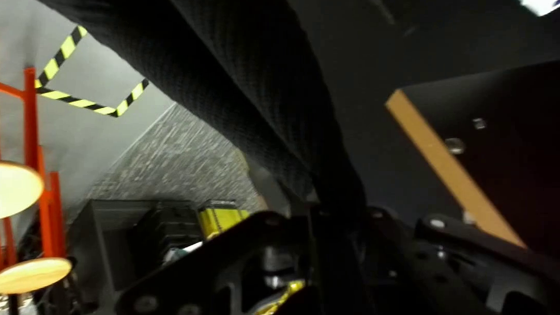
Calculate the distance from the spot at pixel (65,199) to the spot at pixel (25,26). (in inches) ~58.7 in
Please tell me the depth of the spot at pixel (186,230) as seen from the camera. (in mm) ~3358 mm
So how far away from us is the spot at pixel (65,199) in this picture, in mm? ~2658 mm
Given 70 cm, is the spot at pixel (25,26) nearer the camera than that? nope
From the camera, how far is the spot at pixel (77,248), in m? ~2.954 m
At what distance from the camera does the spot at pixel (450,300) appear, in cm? ~8.1 cm
